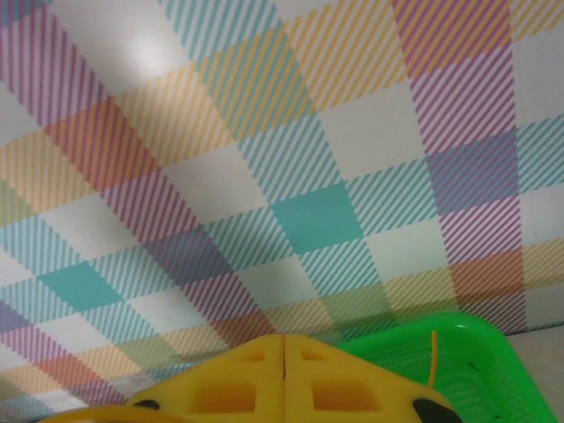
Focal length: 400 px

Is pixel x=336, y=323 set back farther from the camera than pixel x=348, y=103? yes
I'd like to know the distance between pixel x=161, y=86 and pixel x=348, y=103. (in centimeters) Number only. 17.6
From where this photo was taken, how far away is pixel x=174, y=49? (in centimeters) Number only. 34.8
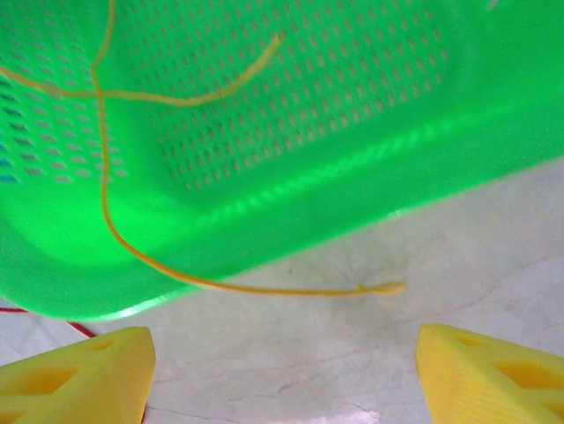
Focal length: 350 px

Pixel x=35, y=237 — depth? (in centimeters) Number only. 13.5
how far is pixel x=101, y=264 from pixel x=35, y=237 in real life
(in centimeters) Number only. 3.1
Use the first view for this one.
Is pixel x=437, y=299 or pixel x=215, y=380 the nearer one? pixel x=215, y=380
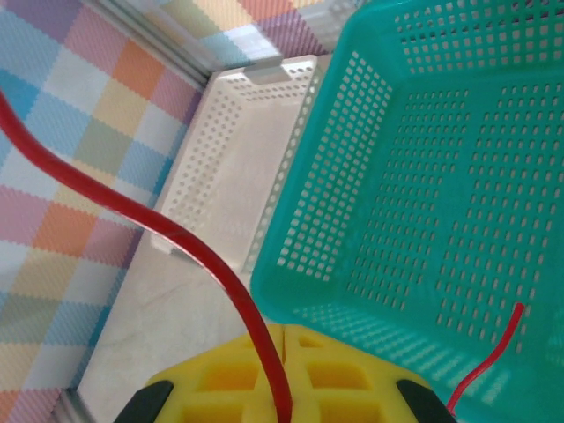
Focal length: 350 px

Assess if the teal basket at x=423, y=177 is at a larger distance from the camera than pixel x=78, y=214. no
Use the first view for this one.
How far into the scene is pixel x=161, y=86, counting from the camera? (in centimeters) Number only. 37.0
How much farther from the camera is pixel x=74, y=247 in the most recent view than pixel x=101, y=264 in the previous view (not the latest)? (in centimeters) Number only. 53.9
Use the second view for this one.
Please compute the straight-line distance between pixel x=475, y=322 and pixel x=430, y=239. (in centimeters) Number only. 4.9
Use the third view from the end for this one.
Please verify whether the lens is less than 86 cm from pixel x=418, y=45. yes
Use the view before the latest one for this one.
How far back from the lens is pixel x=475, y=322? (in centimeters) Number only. 18.3
